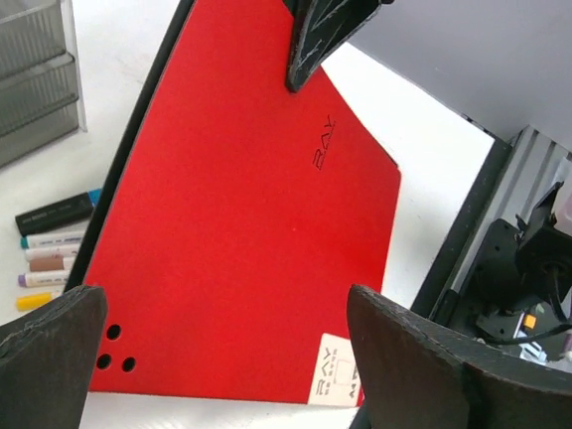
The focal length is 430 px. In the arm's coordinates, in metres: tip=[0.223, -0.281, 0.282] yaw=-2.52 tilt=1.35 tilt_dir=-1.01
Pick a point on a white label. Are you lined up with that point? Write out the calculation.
White label: at (335, 387)
Going straight down, the gripper lands at: (182, 356)
Error right in the picture ≈ 0.151 m
Error up in the picture ≈ 0.006 m, ignoring height (the point only appears below the landing spot because of the viewpoint)
Picture right, in the arm's axes = (cos(yaw), sin(yaw)) = (cos(-2.52), sin(-2.52)) = (-0.813, -0.582)
Picture up, in the arm's axes = (-sin(yaw), cos(yaw)) = (0.582, -0.813)
Move = error right × picture right + error up × picture up = 0.151 × (-0.813, -0.582) + 0.006 × (0.582, -0.813) = (-0.119, -0.093) m
Target = tip + move = (0.223, -0.281) + (-0.119, -0.093) = (0.104, -0.374) m
Distance to move = √((-0.119)² + (-0.093)²) = 0.151 m
Lined up (within 0.02 m)? 0.151 ≥ 0.02, so no
